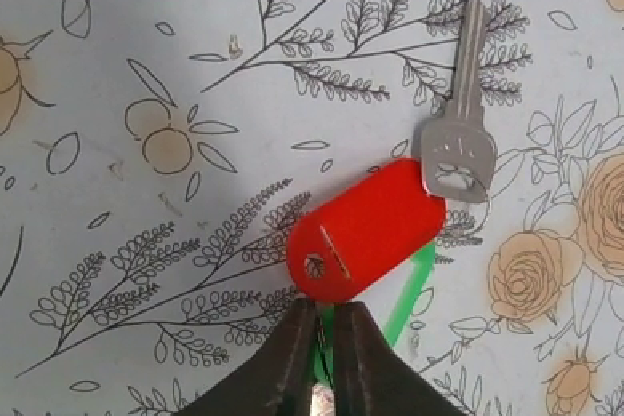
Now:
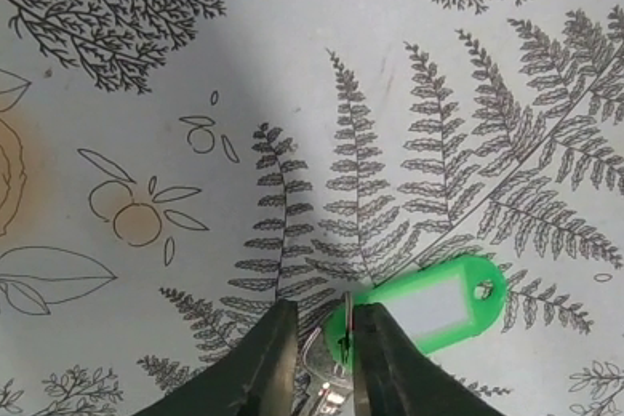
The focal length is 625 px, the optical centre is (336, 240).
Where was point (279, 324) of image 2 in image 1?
on the gripper
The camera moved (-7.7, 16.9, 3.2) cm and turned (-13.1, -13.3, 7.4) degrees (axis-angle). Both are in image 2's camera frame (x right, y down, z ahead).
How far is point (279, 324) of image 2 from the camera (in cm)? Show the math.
Same point in image 1: it moves with the camera, so can't triangulate
Estimated depth ≈ 12.5 cm
